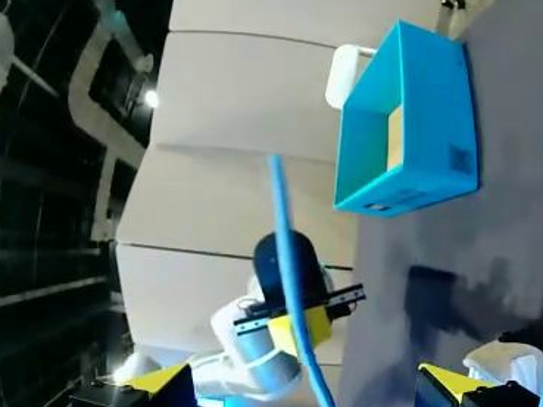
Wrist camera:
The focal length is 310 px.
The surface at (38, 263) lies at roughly 376.3 centimeters from the camera.
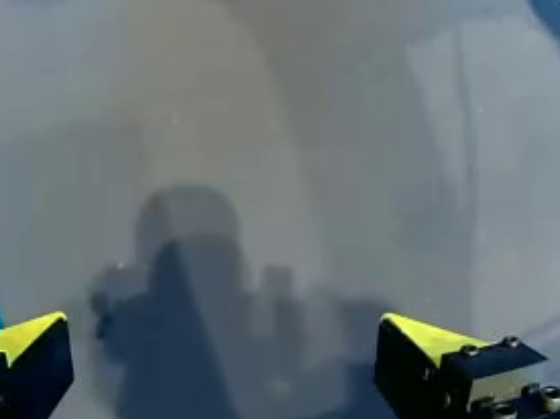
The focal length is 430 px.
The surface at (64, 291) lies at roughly 26.8 centimeters from the camera.
